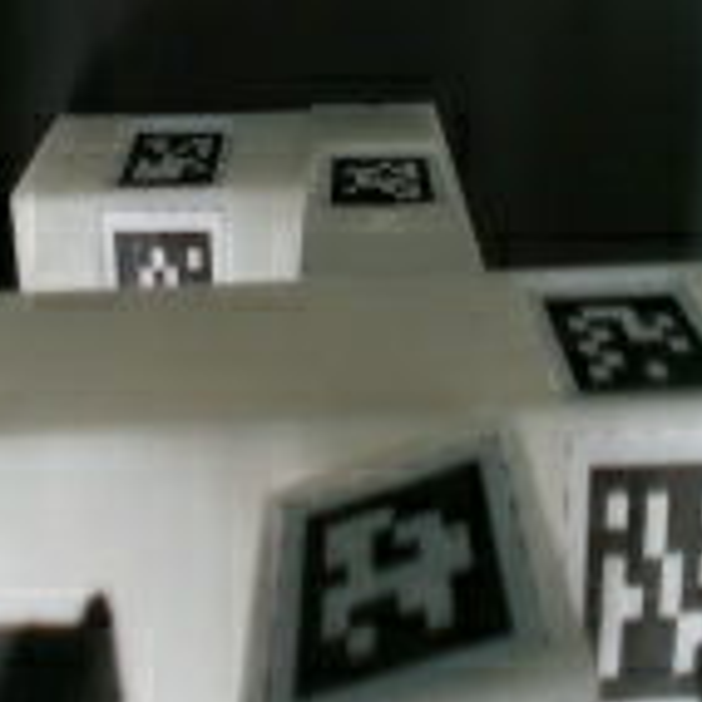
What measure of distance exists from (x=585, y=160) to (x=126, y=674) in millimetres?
136

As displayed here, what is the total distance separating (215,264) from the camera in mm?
164

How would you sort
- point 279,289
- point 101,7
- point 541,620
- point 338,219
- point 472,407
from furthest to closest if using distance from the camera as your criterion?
point 101,7 → point 338,219 → point 279,289 → point 472,407 → point 541,620

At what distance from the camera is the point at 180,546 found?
0.097m

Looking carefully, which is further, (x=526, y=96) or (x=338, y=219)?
(x=526, y=96)

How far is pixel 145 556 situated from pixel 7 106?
11.8 centimetres

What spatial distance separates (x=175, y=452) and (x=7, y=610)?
2.5 centimetres

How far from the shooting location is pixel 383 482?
8.7 centimetres

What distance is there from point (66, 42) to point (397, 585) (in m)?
0.143

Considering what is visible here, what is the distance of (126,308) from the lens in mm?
116

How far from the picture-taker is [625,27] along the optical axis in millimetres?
186

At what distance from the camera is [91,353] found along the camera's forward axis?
0.352 ft

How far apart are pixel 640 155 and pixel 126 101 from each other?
0.416 feet

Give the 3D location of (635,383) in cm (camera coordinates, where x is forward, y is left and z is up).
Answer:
(9.9, -3.6, -0.2)

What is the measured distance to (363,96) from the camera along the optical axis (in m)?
0.189

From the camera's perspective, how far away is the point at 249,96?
189mm

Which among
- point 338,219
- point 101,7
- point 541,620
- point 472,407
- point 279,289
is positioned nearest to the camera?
point 541,620

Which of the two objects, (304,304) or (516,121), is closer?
(304,304)

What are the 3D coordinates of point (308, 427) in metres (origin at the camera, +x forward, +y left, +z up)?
(0.095, 0.005, -0.005)

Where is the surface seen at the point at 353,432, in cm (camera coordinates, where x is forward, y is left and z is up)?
(9.5, 0.0, -0.6)

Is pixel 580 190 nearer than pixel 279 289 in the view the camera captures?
No

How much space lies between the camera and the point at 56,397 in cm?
10.1

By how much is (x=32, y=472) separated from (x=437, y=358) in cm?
5.1
